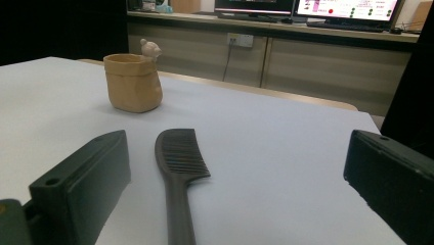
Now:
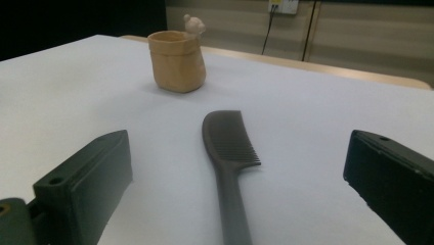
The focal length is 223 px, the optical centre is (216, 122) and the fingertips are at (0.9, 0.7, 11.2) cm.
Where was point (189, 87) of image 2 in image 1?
[145, 107]
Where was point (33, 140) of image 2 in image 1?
out of view
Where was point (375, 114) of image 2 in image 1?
[317, 131]
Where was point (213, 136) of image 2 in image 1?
[165, 151]
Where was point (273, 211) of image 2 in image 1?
[220, 218]
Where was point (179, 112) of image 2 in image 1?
[133, 131]
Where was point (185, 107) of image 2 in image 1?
[140, 126]
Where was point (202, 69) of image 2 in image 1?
[158, 91]
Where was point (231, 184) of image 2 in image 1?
[180, 194]
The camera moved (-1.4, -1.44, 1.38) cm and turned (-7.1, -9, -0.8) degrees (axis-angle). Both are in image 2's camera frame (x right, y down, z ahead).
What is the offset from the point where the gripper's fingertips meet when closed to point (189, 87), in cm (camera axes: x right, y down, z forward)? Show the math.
Same point in image 1: (145, 107)
Lens distortion: small
Corrected for the turn = (145, 107) rotated by (7.1, 9, 0.8) degrees = (182, 79)
Disparity in y = 79 - 87 = -8 px, too small to triangulate
Depth by eye ≈ 34.0 cm
Right of the camera = (x - centre x) × depth / focal length = (189 - 216) × 34.0 / 223 = -4.1 cm
Down from the camera = (y - centre y) × depth / focal length = (87 - 122) × 34.0 / 223 = -5.3 cm
From the fingertips = (right, down, depth) - fingertips = (-4.1, -5.3, 34.0) - (0.9, 0.7, 11.2) = (-5.0, -6.0, 22.8) cm
Is that point where the fingertips would close? no
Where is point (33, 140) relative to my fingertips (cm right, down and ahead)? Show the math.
Same point in image 1: out of view, so can't triangulate
Depth by eye ≈ 25.8 cm
Right of the camera ≈ -21.4 cm
Down from the camera ≈ 2.1 cm
From the fingertips = (right, down, depth) - fingertips = (-21.4, 2.1, 25.8) - (0.9, 0.7, 11.2) = (-22.3, 1.4, 14.6) cm
Is that point where the fingertips would close? no
